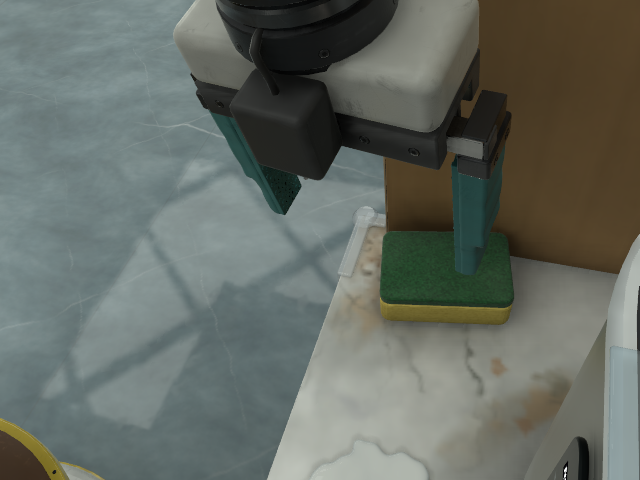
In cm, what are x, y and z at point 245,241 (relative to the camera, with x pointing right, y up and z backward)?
(-21.5, -0.4, -162.5)

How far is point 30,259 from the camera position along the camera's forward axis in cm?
167.9

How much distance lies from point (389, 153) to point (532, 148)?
185 mm

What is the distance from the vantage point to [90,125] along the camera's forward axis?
2066 mm

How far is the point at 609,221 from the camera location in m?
0.39

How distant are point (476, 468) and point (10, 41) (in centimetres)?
283.9

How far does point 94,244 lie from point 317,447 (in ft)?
4.85

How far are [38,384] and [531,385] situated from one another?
4.439 feet

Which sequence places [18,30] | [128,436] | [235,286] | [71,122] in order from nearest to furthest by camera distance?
[128,436] → [235,286] → [71,122] → [18,30]

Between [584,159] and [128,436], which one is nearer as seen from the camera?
[584,159]

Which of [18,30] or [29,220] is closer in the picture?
[29,220]

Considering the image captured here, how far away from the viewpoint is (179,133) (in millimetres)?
1975

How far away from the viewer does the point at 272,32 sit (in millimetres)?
181

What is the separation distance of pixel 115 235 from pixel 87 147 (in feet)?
1.54

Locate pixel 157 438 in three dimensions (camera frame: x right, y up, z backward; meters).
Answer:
(-0.370, -0.452, -1.283)

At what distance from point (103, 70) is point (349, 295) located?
217.9 cm

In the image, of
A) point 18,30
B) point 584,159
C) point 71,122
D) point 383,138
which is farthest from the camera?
point 18,30

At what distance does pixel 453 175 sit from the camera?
0.23 m

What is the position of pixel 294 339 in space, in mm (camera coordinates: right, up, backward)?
(-63, -248, -1403)

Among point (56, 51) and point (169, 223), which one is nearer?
point (169, 223)

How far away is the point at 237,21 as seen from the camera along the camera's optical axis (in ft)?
0.60

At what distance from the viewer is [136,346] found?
1.44m

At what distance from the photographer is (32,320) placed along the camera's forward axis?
1.54m
